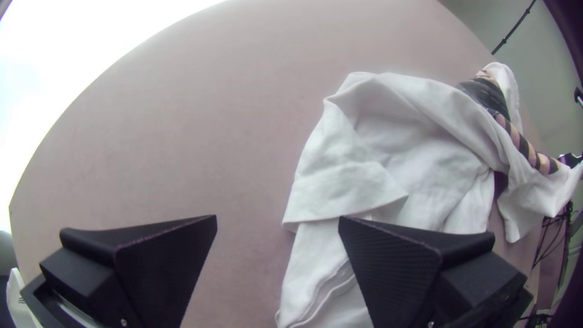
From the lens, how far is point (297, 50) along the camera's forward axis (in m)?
0.205

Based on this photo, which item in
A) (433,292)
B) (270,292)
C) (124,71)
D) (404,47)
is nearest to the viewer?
(433,292)

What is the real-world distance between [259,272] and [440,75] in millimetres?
336

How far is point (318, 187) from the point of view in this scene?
14.3 centimetres

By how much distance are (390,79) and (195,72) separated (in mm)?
196

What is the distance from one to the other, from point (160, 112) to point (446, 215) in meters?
0.301

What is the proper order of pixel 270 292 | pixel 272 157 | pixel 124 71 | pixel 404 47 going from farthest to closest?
pixel 404 47 > pixel 124 71 > pixel 272 157 > pixel 270 292

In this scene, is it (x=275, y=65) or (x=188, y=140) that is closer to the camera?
(x=188, y=140)

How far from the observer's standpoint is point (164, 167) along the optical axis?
0.532 ft

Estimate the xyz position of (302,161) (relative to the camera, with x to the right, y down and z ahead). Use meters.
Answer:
(0.019, -0.005, 0.154)

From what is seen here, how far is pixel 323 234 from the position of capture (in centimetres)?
13.5

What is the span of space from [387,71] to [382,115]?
0.069 m

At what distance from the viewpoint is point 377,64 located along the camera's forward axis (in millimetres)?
205

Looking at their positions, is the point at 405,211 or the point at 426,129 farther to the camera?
the point at 426,129

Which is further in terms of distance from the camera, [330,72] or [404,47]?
[404,47]

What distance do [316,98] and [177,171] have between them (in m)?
0.140

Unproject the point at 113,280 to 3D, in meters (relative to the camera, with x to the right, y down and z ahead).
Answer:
(-0.041, 0.029, 0.035)

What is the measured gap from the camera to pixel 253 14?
0.746ft

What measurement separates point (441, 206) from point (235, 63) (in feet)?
0.832

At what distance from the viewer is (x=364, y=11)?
0.245m

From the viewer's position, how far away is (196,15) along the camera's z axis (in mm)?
229

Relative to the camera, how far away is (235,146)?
169mm

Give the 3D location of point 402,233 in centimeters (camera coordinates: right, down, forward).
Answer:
(4.4, 2.3, 6.1)
